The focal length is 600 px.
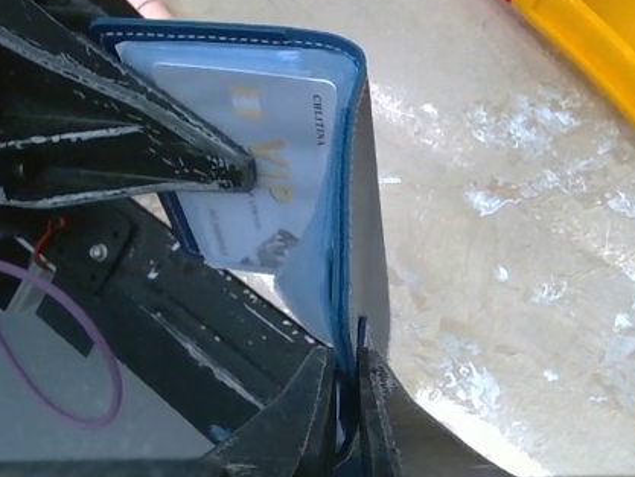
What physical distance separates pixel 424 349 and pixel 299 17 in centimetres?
25.5

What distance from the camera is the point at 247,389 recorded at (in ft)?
1.425

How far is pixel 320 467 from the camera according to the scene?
9.9 cm

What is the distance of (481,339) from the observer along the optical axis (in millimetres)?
379

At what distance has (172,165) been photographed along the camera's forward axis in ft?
0.629

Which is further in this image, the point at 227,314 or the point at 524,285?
the point at 227,314

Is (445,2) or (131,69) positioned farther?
(445,2)

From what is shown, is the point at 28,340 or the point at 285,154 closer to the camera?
the point at 285,154

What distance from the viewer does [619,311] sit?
34.9 centimetres

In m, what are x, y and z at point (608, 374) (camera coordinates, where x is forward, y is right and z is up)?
(0.347, 0.177, -0.082)

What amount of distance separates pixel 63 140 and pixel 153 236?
298 millimetres

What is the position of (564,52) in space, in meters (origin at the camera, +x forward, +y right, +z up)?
(0.349, 0.143, 0.108)

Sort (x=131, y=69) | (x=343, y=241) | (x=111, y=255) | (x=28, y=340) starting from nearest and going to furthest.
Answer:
(x=343, y=241) → (x=131, y=69) → (x=111, y=255) → (x=28, y=340)

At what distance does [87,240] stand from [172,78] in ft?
1.159

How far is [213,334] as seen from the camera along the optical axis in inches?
17.80

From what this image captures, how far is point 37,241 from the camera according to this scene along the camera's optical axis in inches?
20.01

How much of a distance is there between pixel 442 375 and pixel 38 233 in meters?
0.345

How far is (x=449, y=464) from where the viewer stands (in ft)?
0.247

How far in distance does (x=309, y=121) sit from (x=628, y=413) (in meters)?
0.289

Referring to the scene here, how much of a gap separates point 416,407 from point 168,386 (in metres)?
0.391

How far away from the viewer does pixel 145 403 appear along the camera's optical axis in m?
0.466

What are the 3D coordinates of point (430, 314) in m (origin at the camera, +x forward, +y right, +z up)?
(0.394, 0.075, -0.051)

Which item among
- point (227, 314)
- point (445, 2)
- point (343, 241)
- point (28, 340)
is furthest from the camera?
point (28, 340)
